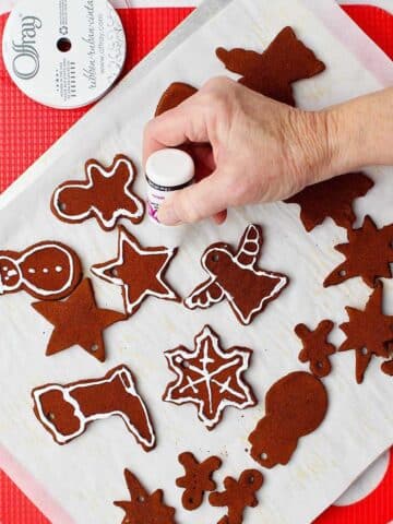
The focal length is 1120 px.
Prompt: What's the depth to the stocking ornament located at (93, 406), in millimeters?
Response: 792 millimeters.

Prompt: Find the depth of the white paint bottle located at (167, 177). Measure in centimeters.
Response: 72.5 centimeters.

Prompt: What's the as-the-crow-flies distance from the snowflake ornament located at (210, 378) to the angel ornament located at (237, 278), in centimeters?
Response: 7.3 centimeters.

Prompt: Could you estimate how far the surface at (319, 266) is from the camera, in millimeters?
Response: 801 millimeters.

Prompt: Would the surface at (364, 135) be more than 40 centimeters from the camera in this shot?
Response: Yes.

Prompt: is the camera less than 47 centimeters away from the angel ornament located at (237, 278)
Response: No.

